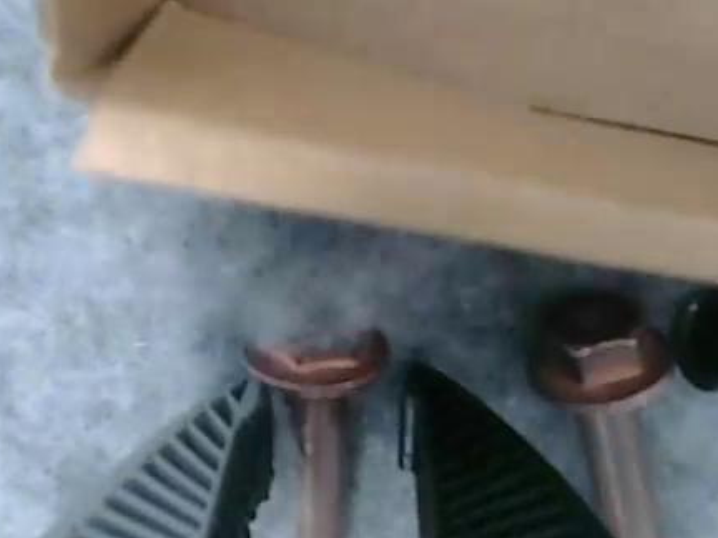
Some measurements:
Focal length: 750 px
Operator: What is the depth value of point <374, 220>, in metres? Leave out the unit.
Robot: 0.068
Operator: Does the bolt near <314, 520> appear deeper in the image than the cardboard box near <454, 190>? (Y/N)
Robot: Y
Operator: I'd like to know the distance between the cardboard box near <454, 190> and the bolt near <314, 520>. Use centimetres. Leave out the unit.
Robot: 7.4
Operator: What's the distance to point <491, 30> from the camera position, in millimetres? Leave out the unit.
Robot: 102
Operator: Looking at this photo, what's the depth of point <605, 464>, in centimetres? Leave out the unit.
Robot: 11.7
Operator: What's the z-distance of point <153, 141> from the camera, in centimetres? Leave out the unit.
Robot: 6.5
